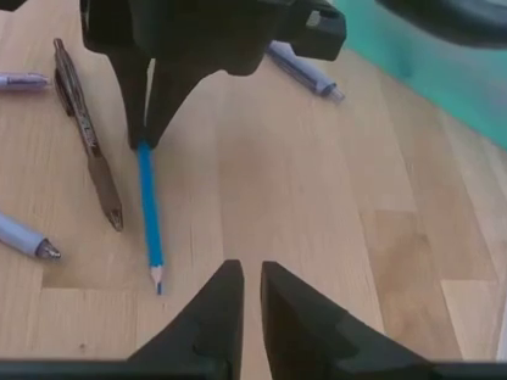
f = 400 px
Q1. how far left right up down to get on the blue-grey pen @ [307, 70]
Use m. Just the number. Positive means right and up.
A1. (+0.057, +0.056)

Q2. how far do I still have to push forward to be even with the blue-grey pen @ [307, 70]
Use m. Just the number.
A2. 0.222

